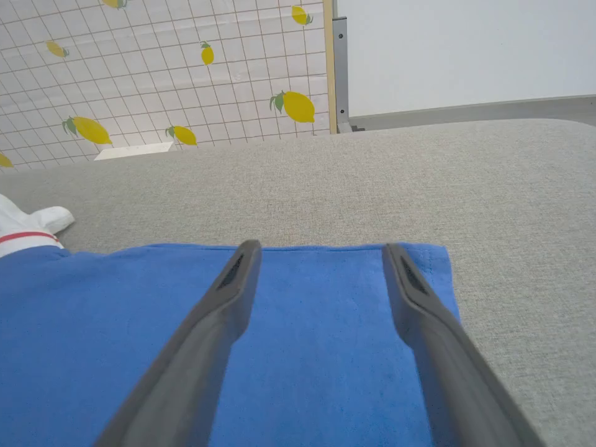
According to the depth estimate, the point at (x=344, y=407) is 5.7 in from the camera.
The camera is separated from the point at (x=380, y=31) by 32.0 in.
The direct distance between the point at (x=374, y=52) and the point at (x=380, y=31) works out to 2.1 in.
